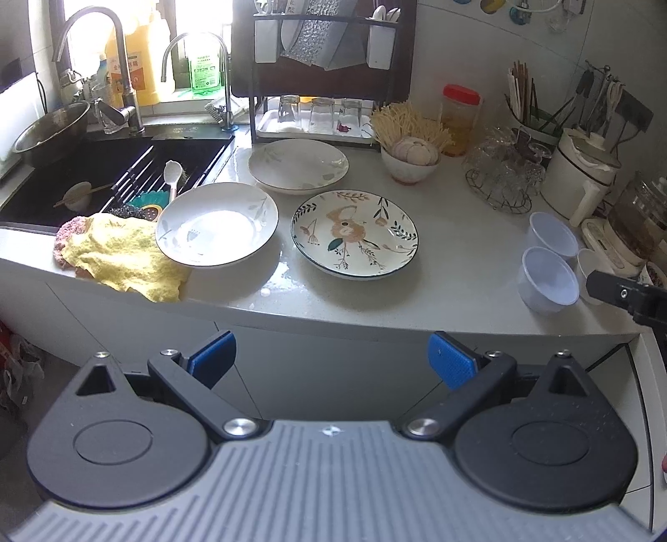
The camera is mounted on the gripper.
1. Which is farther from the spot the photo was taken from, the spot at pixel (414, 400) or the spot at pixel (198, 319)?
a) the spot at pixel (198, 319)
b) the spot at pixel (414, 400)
b) the spot at pixel (414, 400)
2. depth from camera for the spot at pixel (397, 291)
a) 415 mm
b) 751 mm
a) 415 mm
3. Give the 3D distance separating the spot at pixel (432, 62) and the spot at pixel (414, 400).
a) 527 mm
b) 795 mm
b) 795 mm
